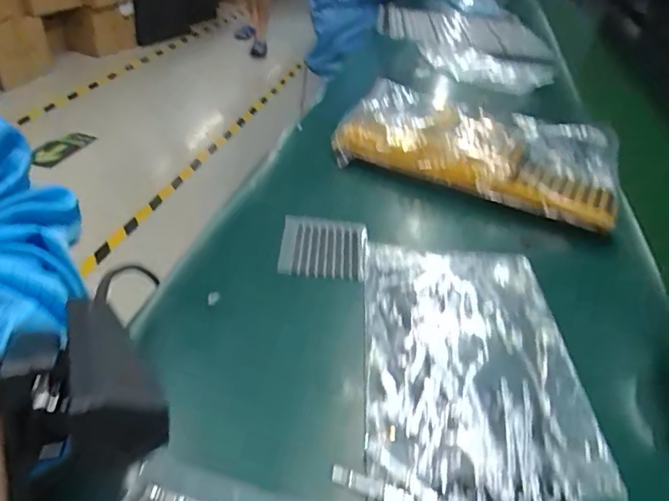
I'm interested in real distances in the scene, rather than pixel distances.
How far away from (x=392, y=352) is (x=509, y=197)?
217 mm

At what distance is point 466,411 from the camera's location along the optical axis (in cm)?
26.9

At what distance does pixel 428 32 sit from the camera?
3.666 ft

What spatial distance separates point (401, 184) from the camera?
0.476 metres

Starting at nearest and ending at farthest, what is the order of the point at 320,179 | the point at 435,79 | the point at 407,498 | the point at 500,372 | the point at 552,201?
1. the point at 407,498
2. the point at 500,372
3. the point at 552,201
4. the point at 320,179
5. the point at 435,79

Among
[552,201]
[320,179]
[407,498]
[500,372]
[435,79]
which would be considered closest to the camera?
[407,498]

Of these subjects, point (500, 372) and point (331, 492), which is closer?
point (331, 492)

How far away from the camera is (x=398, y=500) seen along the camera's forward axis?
0.234 meters

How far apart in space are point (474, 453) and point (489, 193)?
26.1 cm

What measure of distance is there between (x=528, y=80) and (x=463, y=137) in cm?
34.0

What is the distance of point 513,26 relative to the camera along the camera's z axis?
108.9cm

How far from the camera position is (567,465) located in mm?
256

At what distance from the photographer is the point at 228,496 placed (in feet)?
0.749

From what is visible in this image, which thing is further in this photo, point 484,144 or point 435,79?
point 435,79

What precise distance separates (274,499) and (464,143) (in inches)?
14.21

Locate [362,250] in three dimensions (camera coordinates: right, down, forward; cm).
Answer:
(2.2, 0.0, 39.1)

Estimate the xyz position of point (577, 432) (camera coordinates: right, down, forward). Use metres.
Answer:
(0.132, 0.099, 0.268)

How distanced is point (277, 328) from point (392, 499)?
0.127 m

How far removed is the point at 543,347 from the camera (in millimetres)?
323

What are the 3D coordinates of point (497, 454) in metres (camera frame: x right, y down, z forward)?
(0.085, 0.106, 0.257)

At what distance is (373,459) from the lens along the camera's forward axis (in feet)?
0.813

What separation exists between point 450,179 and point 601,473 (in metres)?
0.277

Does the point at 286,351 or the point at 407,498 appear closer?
the point at 407,498
